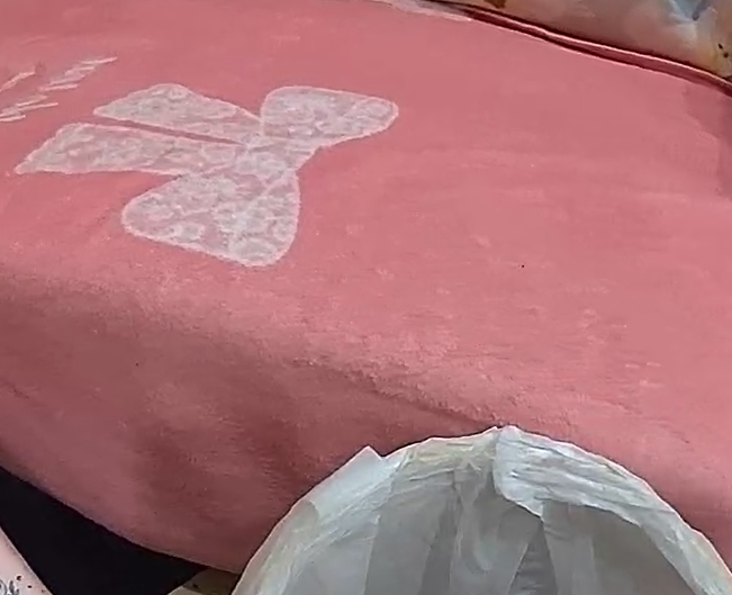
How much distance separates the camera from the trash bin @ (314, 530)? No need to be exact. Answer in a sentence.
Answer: The range from the camera to the trash bin @ (314, 530) is 27 centimeters.
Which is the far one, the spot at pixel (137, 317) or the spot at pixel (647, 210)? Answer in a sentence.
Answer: Between the spot at pixel (137, 317) and the spot at pixel (647, 210), the more distant from the lens is the spot at pixel (647, 210).
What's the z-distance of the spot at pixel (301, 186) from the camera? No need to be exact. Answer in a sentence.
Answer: Along the camera's viewing axis, the spot at pixel (301, 186) is 45 centimeters out.
